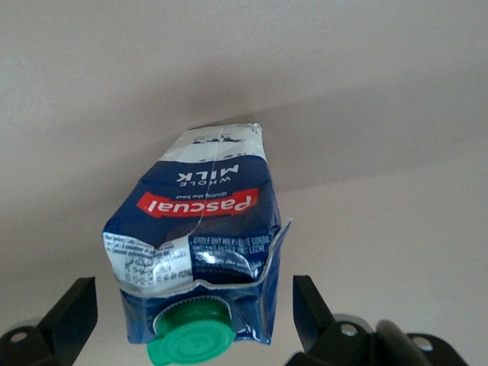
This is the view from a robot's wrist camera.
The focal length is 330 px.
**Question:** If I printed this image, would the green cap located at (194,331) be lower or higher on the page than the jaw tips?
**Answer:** lower

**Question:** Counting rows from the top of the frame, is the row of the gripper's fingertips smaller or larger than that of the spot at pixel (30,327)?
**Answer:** smaller

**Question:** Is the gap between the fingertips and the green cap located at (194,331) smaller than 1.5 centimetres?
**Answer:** no

